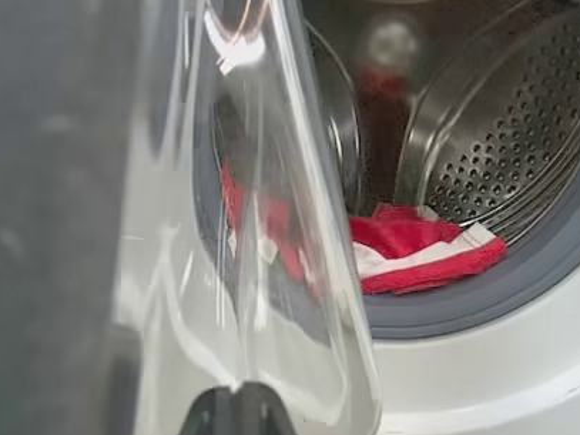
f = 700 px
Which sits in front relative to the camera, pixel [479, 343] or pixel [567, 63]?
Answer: Pixel [479, 343].
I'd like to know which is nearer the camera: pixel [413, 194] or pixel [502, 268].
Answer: Pixel [502, 268].
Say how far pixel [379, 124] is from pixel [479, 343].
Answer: 0.320 m.
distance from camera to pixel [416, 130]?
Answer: 0.757 m.
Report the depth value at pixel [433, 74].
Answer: 0.732 m.
